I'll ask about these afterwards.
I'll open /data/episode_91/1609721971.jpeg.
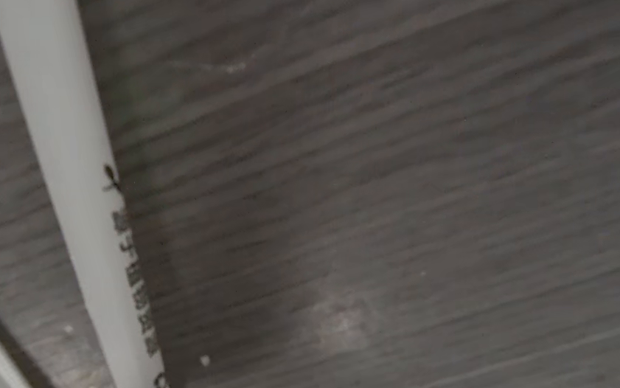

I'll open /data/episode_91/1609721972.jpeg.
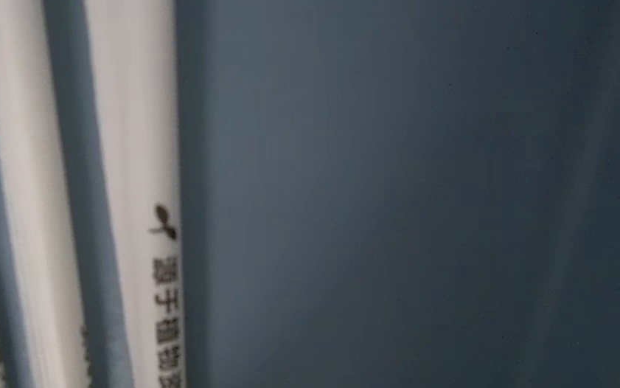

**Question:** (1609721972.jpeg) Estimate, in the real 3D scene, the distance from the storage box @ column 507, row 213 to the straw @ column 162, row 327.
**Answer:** About 5.0cm

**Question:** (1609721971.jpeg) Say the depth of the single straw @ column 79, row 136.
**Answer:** About 7.9cm

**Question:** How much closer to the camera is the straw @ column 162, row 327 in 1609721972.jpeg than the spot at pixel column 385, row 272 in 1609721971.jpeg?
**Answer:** 2.7cm

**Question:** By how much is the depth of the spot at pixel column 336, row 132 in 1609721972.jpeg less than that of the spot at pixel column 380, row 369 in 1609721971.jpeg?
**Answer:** 3.2cm

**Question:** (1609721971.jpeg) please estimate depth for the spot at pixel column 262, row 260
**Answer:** About 9.3cm

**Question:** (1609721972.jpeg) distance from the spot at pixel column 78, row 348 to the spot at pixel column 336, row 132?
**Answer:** About 5.0cm

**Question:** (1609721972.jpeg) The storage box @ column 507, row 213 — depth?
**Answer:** About 7.5cm

